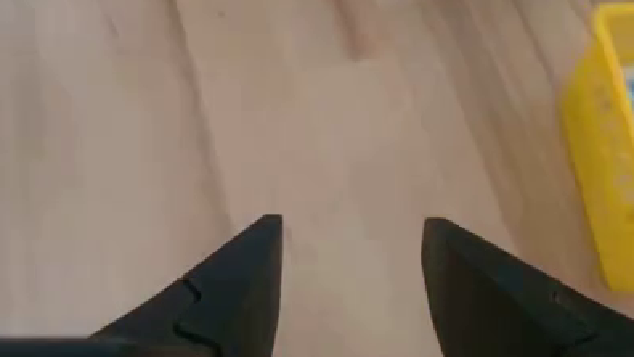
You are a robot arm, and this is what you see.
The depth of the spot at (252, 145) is 0.221 m.
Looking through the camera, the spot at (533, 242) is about 0.221 m away.
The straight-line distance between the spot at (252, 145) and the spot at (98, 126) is 0.065 m.
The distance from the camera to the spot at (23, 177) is 0.208 m.
